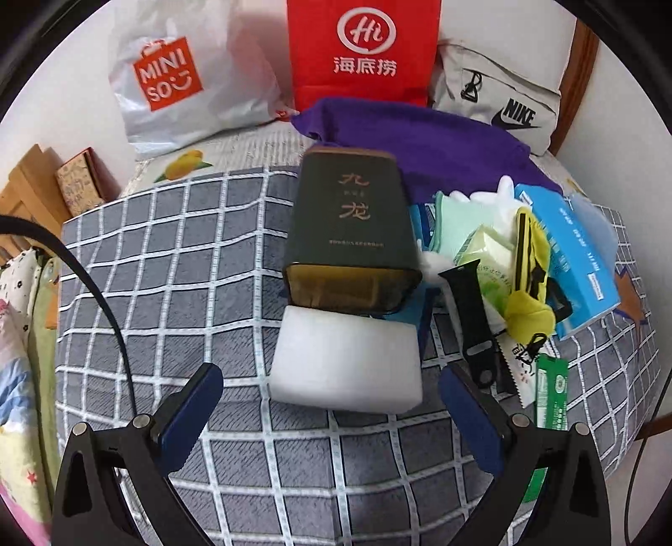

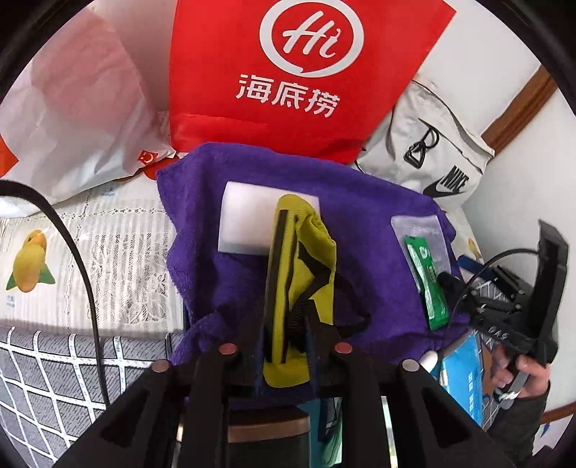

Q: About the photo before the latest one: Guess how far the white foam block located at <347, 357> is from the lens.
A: about 0.134 metres
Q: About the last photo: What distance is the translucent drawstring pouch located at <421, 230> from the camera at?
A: about 0.275 metres
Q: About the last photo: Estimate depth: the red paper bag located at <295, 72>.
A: about 0.146 metres
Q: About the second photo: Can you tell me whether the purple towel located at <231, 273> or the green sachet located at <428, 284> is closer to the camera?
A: the purple towel
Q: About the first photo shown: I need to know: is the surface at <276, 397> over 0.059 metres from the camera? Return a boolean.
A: true
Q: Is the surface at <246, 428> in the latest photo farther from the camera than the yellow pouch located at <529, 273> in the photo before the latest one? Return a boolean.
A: false
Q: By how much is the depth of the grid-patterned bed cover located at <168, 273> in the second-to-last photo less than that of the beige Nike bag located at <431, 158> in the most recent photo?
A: 0.044 metres
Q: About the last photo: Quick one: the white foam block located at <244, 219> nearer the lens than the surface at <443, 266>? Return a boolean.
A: true
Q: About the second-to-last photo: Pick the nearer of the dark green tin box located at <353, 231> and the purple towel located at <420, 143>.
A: the dark green tin box
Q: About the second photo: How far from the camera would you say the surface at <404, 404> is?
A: about 0.049 metres
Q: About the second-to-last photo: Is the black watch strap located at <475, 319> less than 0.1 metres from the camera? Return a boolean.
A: false
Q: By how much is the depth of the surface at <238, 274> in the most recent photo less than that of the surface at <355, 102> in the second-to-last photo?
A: 0.142 metres
